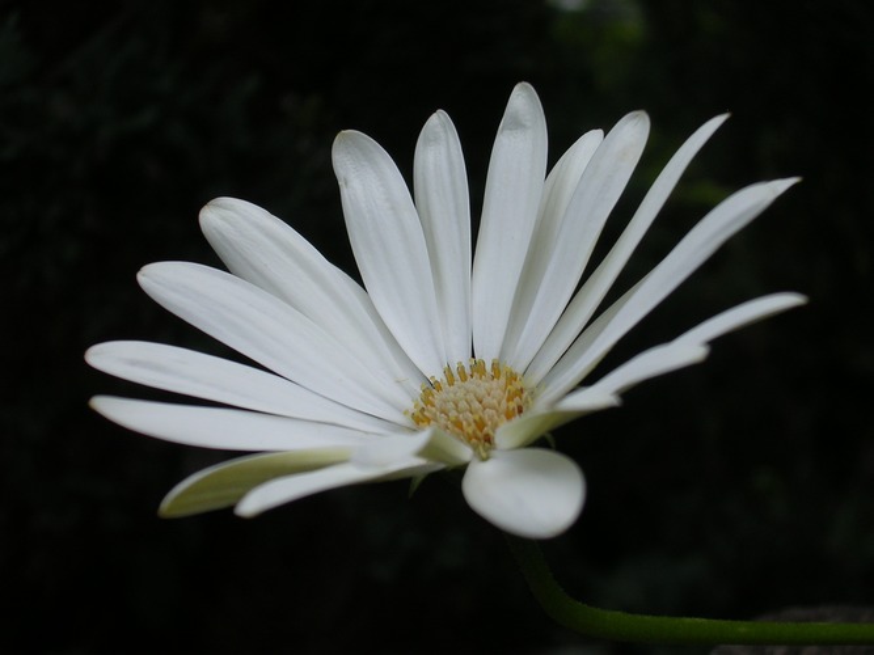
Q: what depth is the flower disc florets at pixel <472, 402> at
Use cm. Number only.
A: 17.2
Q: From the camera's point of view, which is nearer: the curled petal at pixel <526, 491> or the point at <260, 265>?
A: curled petal at pixel <526, 491>
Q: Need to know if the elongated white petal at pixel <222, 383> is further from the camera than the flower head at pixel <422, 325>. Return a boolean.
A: False
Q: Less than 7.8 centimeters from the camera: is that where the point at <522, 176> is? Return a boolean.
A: False
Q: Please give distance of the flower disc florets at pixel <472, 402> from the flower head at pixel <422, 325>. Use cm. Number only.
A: 1.0
